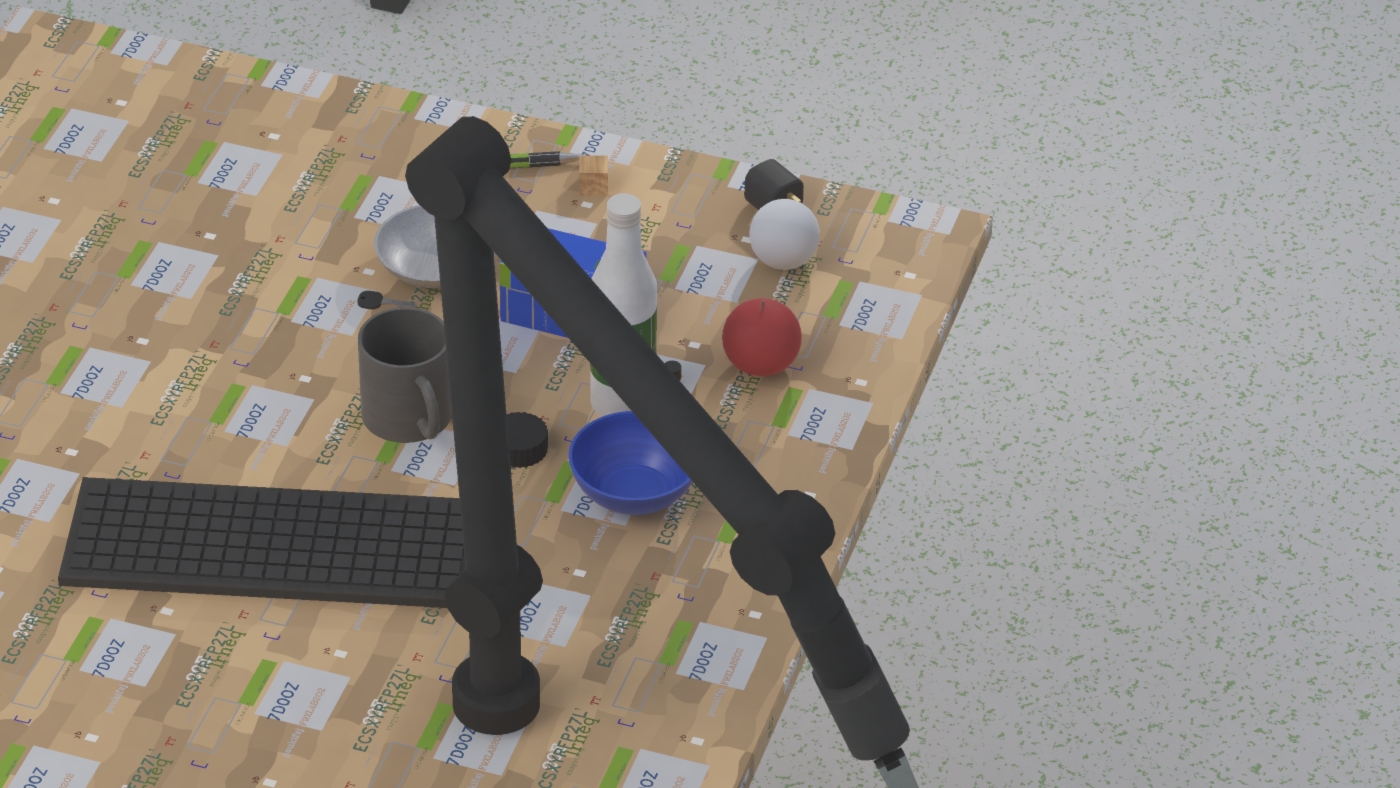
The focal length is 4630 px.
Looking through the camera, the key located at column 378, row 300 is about 4.33 metres away.
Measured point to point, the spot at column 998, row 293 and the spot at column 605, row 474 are 1.28 metres apart.
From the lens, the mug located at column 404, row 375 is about 4.14 metres away.
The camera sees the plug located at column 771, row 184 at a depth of 4.41 metres.
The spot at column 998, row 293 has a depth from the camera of 5.35 metres.
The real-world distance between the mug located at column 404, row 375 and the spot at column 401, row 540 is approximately 0.16 metres.
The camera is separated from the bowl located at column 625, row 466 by 4.16 metres.
